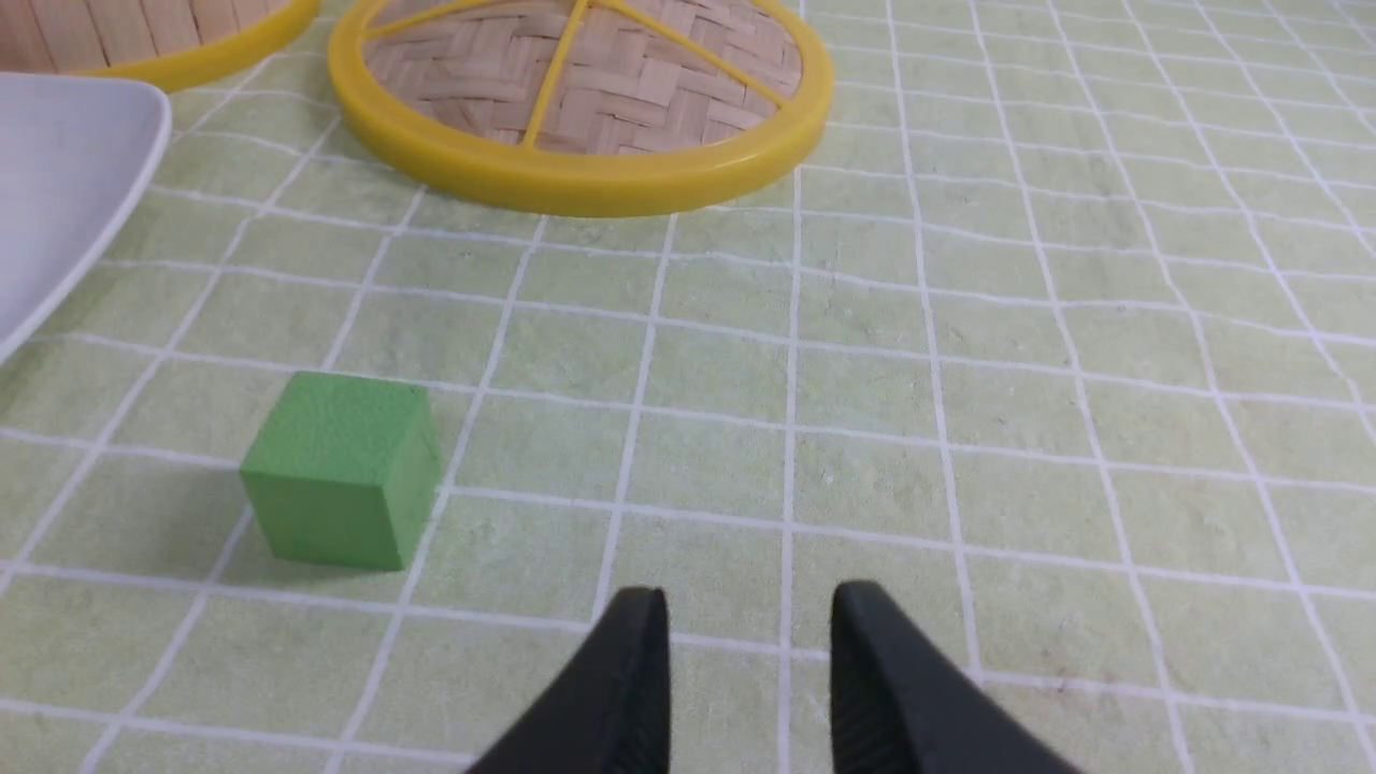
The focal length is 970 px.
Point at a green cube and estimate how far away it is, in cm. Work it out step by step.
Location: (344, 469)
Edge pixels: (244, 458), (438, 483)
Size in pixels = sqrt((438 - 244)^2 + (483 - 458)^2) = 196 px
Actual size ≈ 5.0 cm
Distance = focal length * actual size / size in pixels = 970 * 5.0 / 196 = 24.7 cm
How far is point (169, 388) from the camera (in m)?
0.290
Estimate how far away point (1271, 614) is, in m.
0.264
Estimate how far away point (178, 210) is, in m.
0.351
